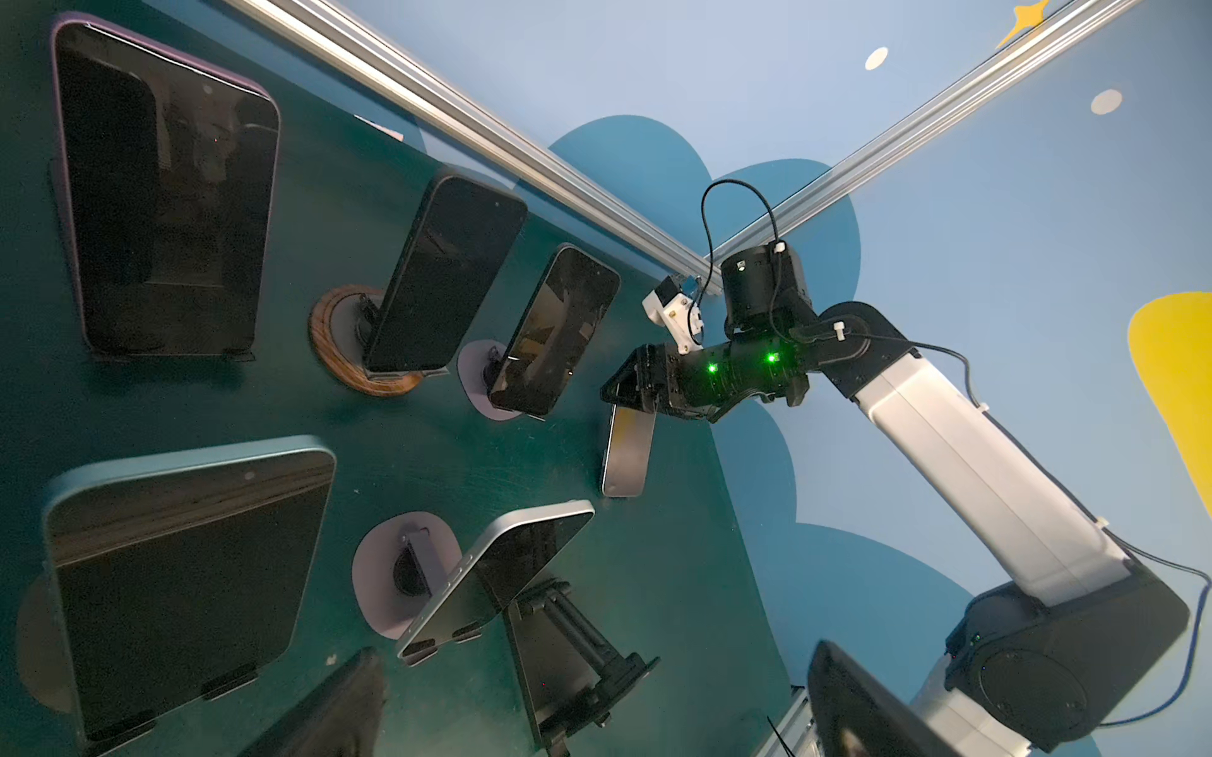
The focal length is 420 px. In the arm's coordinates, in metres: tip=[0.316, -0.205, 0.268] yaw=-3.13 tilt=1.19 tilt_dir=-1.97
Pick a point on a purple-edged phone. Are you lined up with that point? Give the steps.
Purple-edged phone: pixel (166, 127)
Where the gripper would land if it went straight down: (282, 690)
Error right in the picture ≈ -0.138 m
Error up in the picture ≈ 0.191 m
Picture right, in the arm's axes = (cos(yaw), sin(yaw)) = (cos(-3.13), sin(-3.13)) = (-1.000, -0.012)
Picture up, in the arm's axes = (-sin(yaw), cos(yaw)) = (0.012, -1.000)
Move = error right · picture right + error up · picture up = -0.138 · (-1.000, -0.012) + 0.191 · (0.012, -1.000) = (0.140, -0.189) m
New position = tip + move = (0.316, -0.205) + (0.140, -0.189) = (0.456, -0.394) m
Distance to move = √(0.140² + (-0.189)²) = 0.235 m
Lined up (within 0.02 m)? 0.235 ≥ 0.02, so no
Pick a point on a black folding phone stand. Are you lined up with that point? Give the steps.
Black folding phone stand: pixel (553, 689)
Where the gripper would land if it went straight down: (282, 690)
Error right in the picture ≈ 0.204 m
Error up in the picture ≈ 0.002 m
Picture right, in the arm's axes = (cos(yaw), sin(yaw)) = (cos(-3.13), sin(-3.13)) = (-1.000, -0.012)
Picture up, in the arm's axes = (-sin(yaw), cos(yaw)) = (0.012, -1.000)
Move = error right · picture right + error up · picture up = 0.204 · (-1.000, -0.012) + 0.002 · (0.012, -1.000) = (-0.204, -0.004) m
New position = tip + move = (0.316, -0.205) + (-0.204, -0.004) = (0.112, -0.209) m
Distance to move = √((-0.204)² + (-0.004)²) = 0.204 m
Lined up (within 0.02 m)? 0.204 ≥ 0.02, so no
